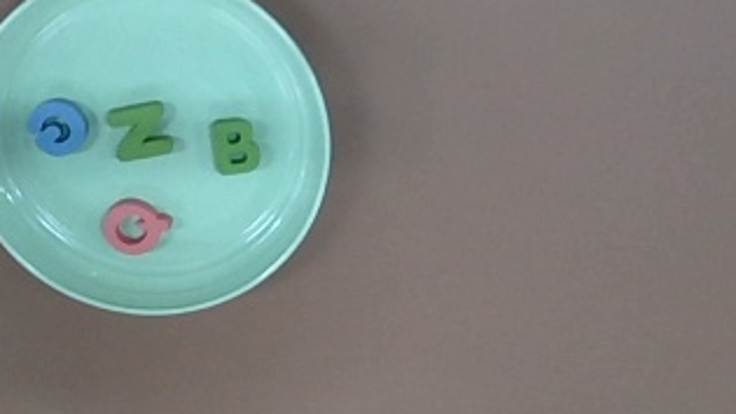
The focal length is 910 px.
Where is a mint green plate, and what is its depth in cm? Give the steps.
Location: (113, 38)
Endpoints: (16, 9), (274, 267)
Size in pixels = sqrt((274 - 16)^2 + (267 - 9)^2) = 365 px
Actual size: about 19.6 cm
Distance from the camera = focal length * actual size / size in pixels = 910 * 19.6 / 365 = 48.9 cm
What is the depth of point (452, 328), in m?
0.545
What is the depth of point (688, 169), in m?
0.515
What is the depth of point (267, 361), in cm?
55.2
